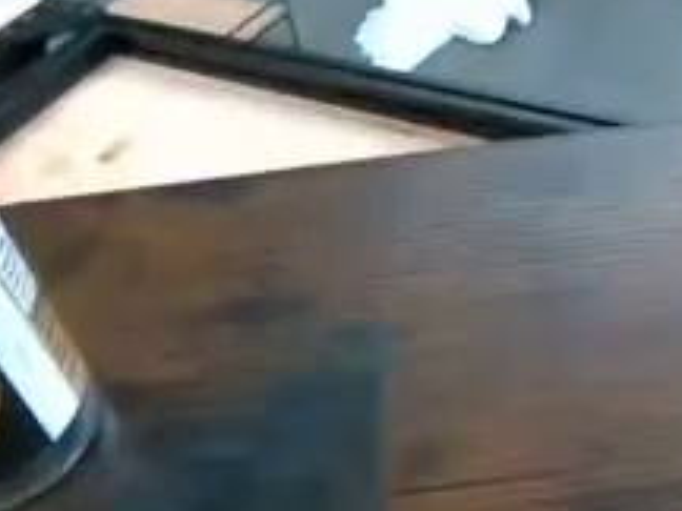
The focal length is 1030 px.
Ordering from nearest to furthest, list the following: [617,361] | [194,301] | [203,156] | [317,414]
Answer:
1. [317,414]
2. [617,361]
3. [194,301]
4. [203,156]

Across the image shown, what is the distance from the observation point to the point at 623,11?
204.9cm

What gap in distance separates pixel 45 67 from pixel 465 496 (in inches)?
20.46

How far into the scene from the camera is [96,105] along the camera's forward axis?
68.4cm

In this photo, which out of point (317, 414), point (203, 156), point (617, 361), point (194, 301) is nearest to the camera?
point (317, 414)

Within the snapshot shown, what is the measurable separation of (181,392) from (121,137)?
13.81 inches

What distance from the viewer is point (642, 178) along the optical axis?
1.159 ft

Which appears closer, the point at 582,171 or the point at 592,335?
the point at 592,335

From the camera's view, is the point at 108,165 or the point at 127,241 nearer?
the point at 127,241

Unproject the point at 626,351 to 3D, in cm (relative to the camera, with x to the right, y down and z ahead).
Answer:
(8.6, 2.9, 30.0)

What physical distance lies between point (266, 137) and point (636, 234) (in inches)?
12.72

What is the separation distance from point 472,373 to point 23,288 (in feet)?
0.420

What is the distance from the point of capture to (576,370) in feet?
0.984

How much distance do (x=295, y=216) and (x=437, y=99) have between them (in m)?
0.230

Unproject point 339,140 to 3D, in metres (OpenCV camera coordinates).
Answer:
(0.001, -0.067, 0.599)

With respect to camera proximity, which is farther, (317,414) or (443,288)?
(443,288)

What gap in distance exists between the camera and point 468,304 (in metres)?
0.328

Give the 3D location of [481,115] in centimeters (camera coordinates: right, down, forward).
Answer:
(8.0, -7.9, 56.5)

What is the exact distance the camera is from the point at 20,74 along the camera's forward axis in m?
0.711

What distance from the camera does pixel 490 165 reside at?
377mm

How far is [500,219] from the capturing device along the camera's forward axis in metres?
0.354

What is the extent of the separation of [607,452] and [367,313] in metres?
0.094

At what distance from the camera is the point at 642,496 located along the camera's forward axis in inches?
10.44
